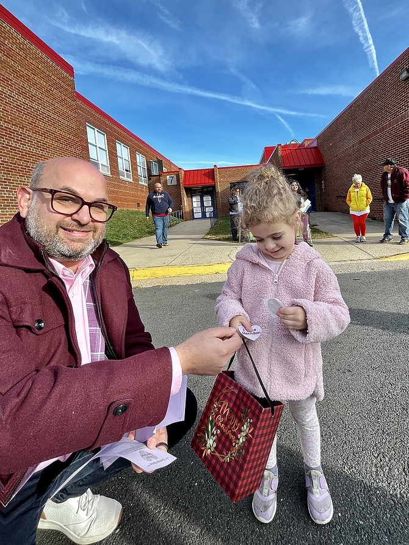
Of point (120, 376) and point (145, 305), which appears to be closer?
point (120, 376)

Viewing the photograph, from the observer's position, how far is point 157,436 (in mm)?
1538

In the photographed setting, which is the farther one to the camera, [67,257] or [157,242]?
[157,242]

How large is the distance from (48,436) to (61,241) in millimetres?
877

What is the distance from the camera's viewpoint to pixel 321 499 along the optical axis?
1511 millimetres

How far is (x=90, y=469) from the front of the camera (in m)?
1.43

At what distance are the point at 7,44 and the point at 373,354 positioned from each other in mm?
11149

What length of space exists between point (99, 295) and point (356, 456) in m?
1.74

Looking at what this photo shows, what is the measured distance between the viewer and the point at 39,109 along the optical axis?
9492 mm

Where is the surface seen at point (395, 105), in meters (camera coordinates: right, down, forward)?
(6.75, -5.90, 10.87)

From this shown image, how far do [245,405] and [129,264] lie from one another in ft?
21.5

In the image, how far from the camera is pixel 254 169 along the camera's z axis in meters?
1.77

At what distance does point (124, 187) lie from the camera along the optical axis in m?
20.0

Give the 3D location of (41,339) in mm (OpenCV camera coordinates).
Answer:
(-711, 293, 1346)

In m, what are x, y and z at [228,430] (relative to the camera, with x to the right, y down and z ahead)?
(0.11, 0.70, 1.37)

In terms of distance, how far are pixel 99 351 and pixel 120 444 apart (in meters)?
0.46

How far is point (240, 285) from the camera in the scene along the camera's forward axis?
176 cm

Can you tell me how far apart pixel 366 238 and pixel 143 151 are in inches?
808

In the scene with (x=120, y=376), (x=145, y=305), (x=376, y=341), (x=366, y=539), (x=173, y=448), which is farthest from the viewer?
(x=145, y=305)

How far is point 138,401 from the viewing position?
109 centimetres

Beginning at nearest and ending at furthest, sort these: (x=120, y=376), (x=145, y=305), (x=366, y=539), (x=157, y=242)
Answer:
(x=120, y=376) → (x=366, y=539) → (x=145, y=305) → (x=157, y=242)

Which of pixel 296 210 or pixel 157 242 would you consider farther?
pixel 157 242

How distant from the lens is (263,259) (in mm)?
1701
